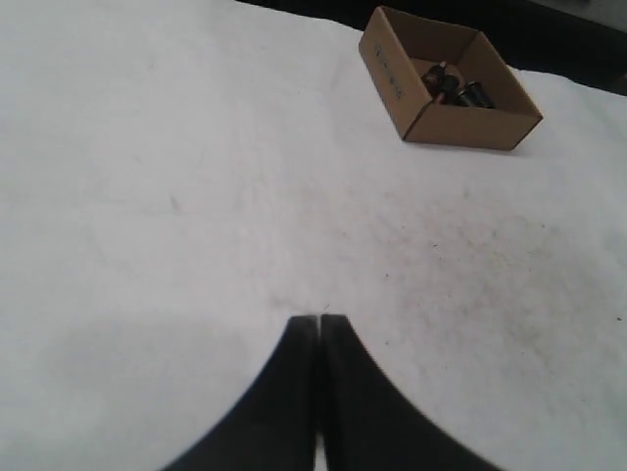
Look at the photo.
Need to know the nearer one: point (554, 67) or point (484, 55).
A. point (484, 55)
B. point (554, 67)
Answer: A.
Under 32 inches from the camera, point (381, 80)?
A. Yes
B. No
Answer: A.
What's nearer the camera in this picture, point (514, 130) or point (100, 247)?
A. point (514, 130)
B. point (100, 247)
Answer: B.
